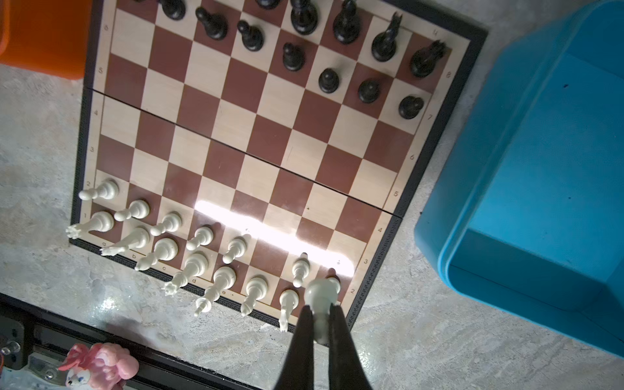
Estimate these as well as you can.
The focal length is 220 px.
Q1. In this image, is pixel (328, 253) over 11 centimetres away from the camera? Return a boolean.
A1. true

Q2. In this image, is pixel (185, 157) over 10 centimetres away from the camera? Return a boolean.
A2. true

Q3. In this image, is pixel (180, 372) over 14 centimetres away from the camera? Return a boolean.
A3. true

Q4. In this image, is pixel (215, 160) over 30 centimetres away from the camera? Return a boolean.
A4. false

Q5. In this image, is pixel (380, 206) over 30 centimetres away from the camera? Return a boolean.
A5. false

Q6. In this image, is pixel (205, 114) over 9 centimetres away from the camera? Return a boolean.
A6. true

